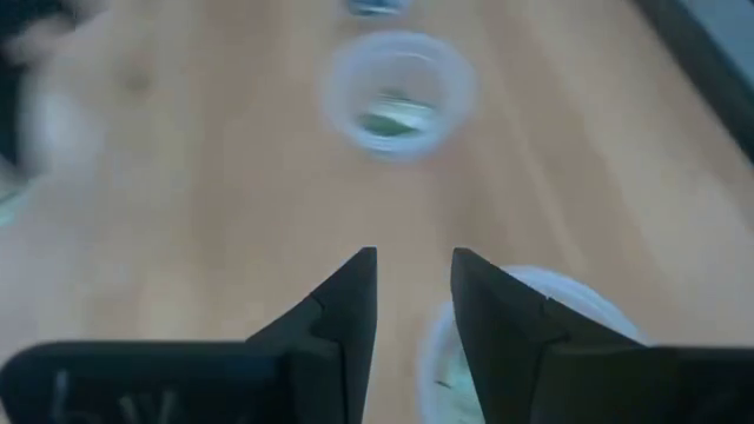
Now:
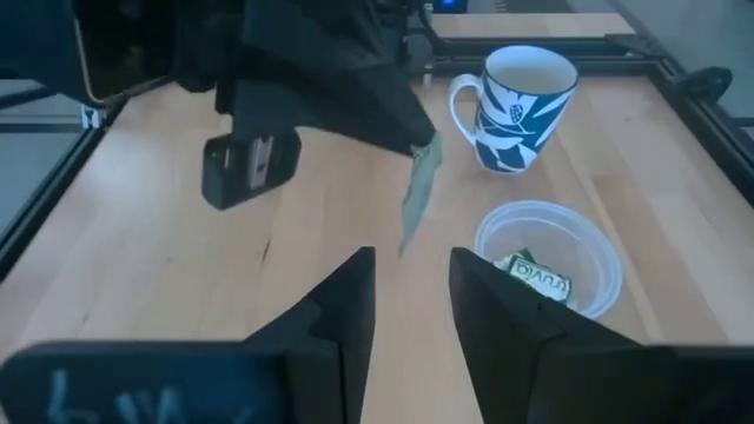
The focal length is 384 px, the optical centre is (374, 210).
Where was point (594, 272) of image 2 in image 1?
[440, 91]
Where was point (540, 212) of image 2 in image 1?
[383, 44]
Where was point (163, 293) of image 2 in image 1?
[47, 223]
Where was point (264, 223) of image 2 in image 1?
[131, 132]
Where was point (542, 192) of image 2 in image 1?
[406, 28]
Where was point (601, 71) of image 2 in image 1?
out of view
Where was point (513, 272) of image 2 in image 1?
[374, 114]
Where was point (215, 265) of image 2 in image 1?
[91, 184]
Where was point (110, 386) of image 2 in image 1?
on the gripper
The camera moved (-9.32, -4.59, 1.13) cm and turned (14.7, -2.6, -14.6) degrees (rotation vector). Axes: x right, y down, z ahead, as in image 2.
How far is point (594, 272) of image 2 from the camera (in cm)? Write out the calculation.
Match in image 1: (440, 91)
Lens distortion: small
With the camera's turn undone = (440, 91) rotated by (-14.7, 2.6, 14.6) degrees = (470, 213)
Parallax in x = 470 - 594 = -124 px
Pixels from centre = 470 - 374 = 96 px
Depth = (focal length * move right - pixels from centre * move ahead) / parallax = (384 * (-9.32) - 96 * 1.13) / (-124) = (-3578.88 - 108.48) / (-124) = -3687.36 / (-124) = 29.7 cm
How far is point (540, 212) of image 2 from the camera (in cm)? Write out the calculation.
Match in image 1: (383, 44)
Lens distortion: small
With the camera's turn undone = (383, 44) rotated by (-14.7, 2.6, 14.6) degrees = (426, 159)
Parallax in x = 426 - 540 = -114 px
Pixels from centre = 426 - 374 = 52 px
Depth = (focal length * move right - pixels from centre * move ahead) / parallax = (384 * (-9.32) - 52 * 1.13) / (-114) = (-3578.88 - 58.76) / (-114) = -3637.64 / (-114) = 31.9 cm
